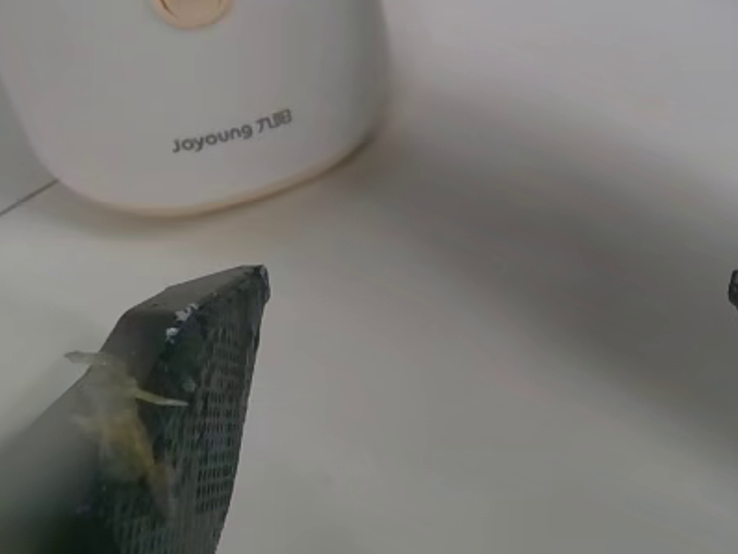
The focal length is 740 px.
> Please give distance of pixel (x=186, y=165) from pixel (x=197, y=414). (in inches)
about 6.6 in
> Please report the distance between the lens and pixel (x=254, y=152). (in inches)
about 9.2 in
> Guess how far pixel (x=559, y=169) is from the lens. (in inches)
about 9.5 in
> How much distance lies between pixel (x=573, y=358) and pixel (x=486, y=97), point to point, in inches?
about 4.9 in
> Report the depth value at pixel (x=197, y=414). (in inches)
about 2.9 in
